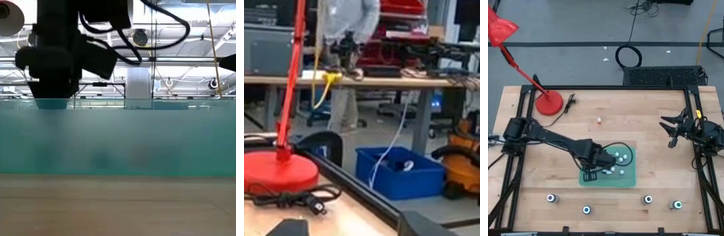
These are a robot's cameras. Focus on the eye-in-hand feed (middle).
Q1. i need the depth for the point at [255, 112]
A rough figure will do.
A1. 11 feet.

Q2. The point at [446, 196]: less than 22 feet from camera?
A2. Yes.

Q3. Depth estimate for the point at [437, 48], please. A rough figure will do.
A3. 12 feet.

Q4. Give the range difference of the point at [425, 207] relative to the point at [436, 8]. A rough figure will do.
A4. -9 feet.

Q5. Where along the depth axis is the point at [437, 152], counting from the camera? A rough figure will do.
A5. 10 feet.

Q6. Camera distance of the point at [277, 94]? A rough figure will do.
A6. 8 feet.

